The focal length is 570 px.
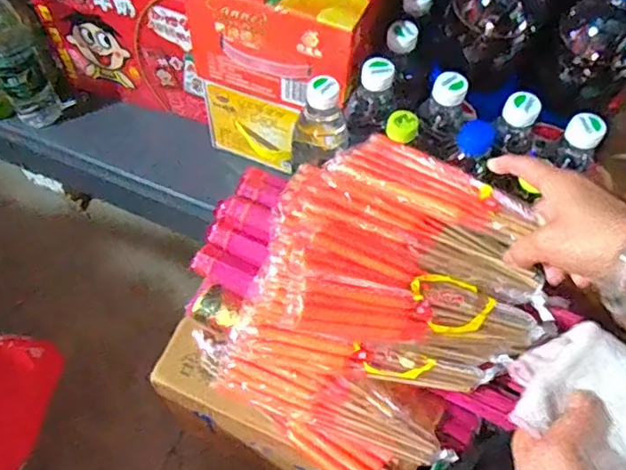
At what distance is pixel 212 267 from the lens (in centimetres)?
61.0

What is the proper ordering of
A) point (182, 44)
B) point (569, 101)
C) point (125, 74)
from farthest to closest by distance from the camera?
1. point (125, 74)
2. point (182, 44)
3. point (569, 101)

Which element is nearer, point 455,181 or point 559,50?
point 455,181

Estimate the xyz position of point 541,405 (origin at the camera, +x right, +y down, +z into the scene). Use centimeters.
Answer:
(15.8, 11.9, 39.6)

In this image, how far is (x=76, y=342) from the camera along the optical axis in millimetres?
978

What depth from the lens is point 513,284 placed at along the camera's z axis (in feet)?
1.757

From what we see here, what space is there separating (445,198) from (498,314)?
150mm

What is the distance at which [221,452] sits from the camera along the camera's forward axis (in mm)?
838

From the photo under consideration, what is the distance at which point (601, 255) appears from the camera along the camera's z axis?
0.369 meters

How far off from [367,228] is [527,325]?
0.573 feet

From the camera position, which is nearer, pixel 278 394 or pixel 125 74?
pixel 278 394

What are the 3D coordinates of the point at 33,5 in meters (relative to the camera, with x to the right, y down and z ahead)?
(-0.396, -0.323, 0.796)

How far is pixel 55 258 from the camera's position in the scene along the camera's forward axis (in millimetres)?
1079

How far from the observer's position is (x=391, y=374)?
1.798 feet

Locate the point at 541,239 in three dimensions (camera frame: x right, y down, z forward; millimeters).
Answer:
(158, 4, 398)

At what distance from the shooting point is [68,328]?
99.9 centimetres

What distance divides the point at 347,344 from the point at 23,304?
29.82 inches

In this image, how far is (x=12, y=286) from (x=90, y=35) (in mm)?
542

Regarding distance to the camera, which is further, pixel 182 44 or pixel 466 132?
pixel 182 44

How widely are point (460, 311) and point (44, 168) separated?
82.6 centimetres

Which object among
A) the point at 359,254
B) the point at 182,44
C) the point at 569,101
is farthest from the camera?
the point at 182,44

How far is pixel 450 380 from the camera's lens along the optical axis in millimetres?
552

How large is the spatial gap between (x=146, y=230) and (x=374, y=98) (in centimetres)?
57.5
